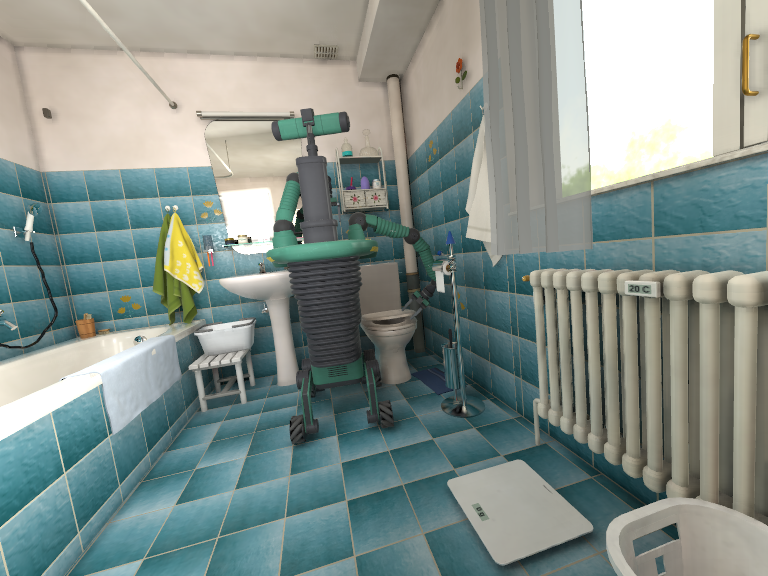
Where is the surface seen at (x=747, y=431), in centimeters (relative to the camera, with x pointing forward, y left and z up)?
(55.3, -67.4, -26.6)

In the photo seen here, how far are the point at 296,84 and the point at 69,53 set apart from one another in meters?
1.358

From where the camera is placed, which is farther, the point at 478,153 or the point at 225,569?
the point at 478,153

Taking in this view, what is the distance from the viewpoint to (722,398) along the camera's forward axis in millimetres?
623

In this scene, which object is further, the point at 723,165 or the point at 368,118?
the point at 368,118

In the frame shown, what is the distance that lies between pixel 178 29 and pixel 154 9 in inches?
6.03

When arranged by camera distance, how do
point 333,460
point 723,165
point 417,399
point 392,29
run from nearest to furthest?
1. point 723,165
2. point 333,460
3. point 417,399
4. point 392,29

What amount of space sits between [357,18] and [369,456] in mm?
2466

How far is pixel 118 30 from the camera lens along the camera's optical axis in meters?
1.763

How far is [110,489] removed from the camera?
1.061 metres

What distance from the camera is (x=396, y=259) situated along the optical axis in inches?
96.23

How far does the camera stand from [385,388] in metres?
1.842

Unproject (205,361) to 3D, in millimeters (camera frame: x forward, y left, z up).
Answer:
(1791, 1072, -442)

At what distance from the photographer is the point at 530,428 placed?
1.291 m

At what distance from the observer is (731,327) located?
1.958 ft

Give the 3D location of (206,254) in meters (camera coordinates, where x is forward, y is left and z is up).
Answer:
(2.115, 1.259, 0.238)

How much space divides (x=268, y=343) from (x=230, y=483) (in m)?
1.187

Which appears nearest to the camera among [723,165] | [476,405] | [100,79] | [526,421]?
[723,165]

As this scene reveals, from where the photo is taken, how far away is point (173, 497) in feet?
3.647

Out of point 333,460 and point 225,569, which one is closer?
point 225,569

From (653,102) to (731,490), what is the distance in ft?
8.988

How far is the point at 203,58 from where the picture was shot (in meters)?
2.025

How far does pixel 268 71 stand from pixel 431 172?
138.1cm
